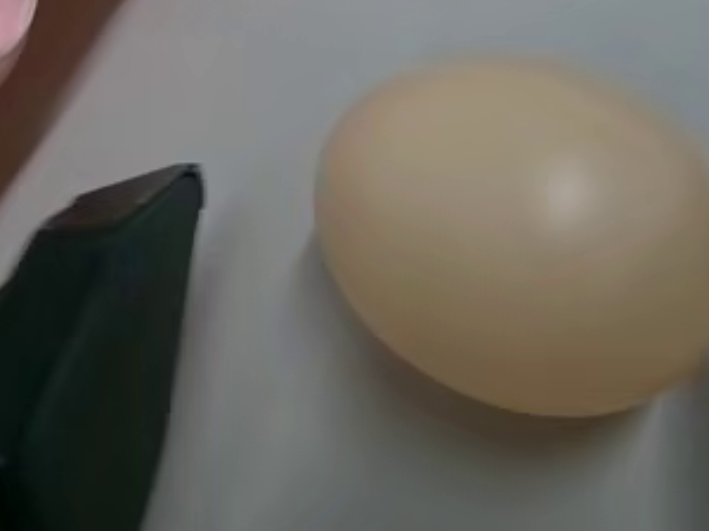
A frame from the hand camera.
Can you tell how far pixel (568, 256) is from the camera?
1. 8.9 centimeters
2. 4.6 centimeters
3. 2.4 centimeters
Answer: 1
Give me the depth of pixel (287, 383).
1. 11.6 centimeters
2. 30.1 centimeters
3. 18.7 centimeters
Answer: 1
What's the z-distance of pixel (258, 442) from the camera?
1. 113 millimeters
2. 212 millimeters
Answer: 1
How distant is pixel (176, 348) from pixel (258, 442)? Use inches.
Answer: 0.8 inches.
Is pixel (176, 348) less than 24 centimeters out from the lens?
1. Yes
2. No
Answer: 1
